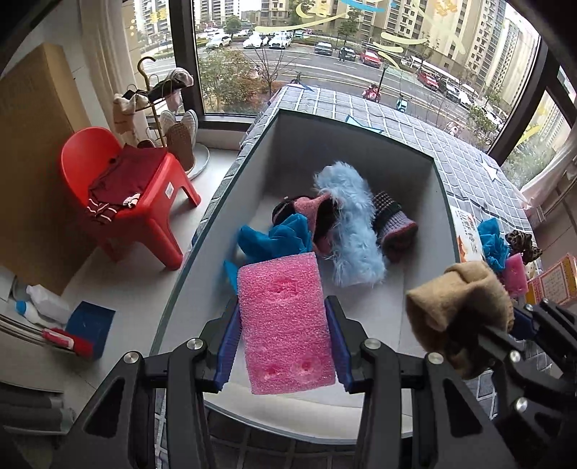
Point (109, 197) or point (416, 163): which one is farther away from the camera?
Answer:
point (109, 197)
How far apart are point (344, 174) and point (416, 163) in real space, point to point?
Answer:
10.8 centimetres
How far does the camera sit from point (397, 250)?
Answer:
22.3 centimetres
